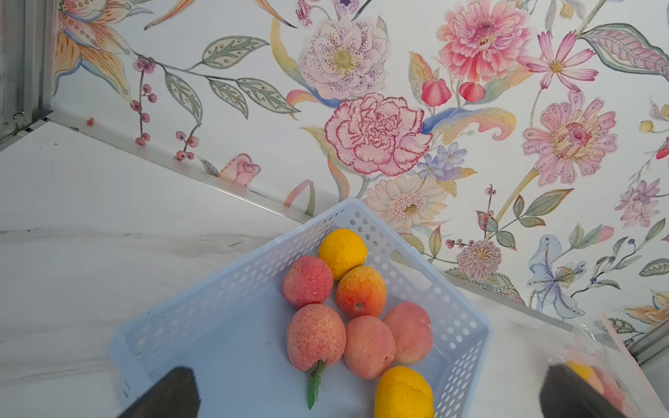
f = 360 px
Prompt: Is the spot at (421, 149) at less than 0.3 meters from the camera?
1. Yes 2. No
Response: 2

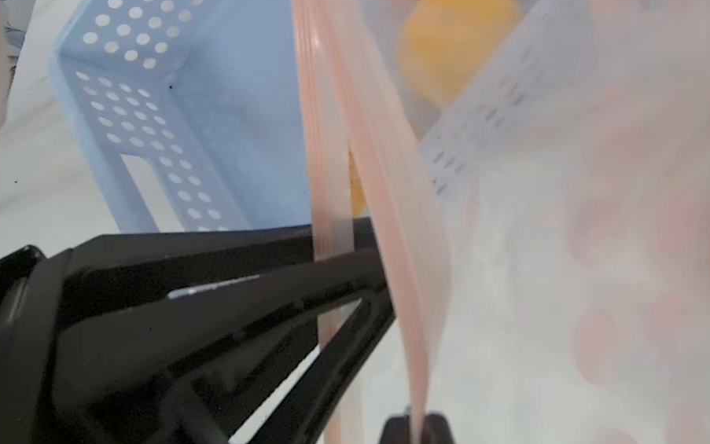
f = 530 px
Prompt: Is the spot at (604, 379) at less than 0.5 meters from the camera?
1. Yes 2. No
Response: 1

